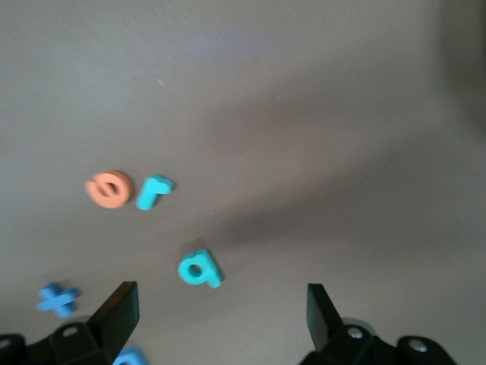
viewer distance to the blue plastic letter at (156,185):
7.8 inches
